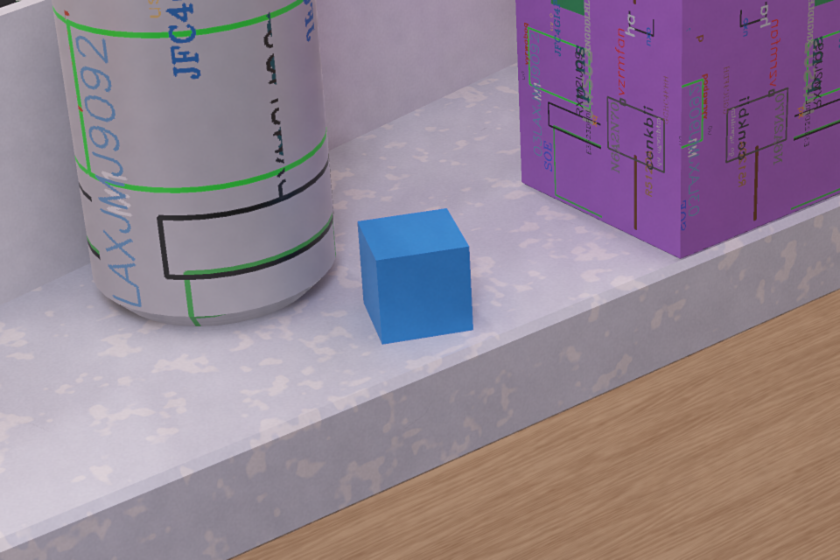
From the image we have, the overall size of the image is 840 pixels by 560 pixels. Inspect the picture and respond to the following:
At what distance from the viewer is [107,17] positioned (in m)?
0.445

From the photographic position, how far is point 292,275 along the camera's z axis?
48.1 centimetres

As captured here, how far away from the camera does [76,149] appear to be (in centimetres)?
47.7

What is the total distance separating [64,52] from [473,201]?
0.132m

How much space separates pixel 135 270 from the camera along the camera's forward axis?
476mm

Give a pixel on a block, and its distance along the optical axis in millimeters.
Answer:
(416, 276), 465 millimeters

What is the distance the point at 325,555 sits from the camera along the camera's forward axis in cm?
189.2

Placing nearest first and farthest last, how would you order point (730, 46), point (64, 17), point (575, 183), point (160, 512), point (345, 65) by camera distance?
point (160, 512) < point (64, 17) < point (730, 46) < point (575, 183) < point (345, 65)

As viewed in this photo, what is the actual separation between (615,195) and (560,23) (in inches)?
1.90

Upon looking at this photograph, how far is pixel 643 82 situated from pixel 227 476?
0.150m

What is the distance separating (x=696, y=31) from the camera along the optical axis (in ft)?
1.563

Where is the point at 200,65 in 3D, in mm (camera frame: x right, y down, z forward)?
(-51, -50, 447)

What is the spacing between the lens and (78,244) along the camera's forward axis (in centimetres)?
51.6

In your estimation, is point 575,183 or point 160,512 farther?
point 575,183

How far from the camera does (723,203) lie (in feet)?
1.656

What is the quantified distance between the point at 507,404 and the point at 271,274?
0.067m

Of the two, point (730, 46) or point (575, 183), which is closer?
point (730, 46)

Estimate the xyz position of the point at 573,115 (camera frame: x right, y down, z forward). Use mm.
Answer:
(41, -44, 520)
